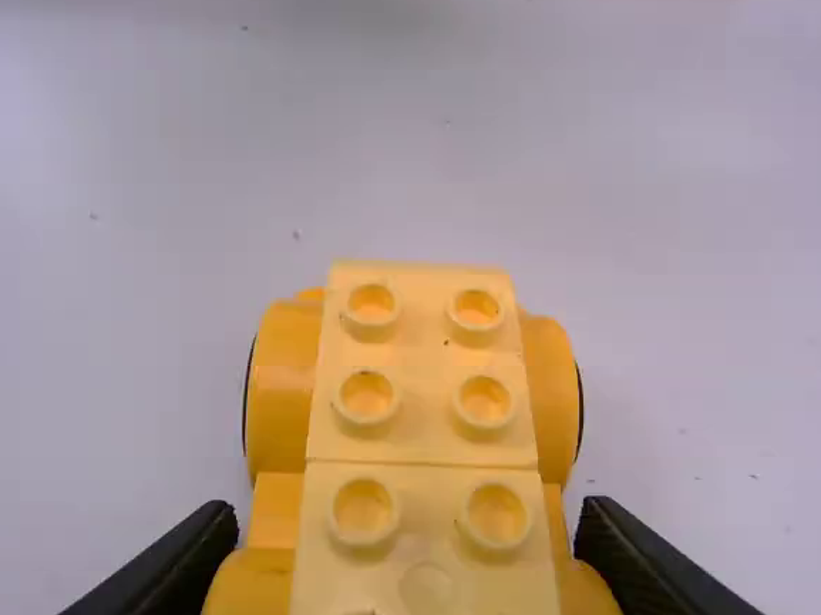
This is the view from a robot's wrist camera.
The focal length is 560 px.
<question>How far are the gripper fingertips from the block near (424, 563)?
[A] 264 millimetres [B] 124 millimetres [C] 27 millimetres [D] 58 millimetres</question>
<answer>[C] 27 millimetres</answer>
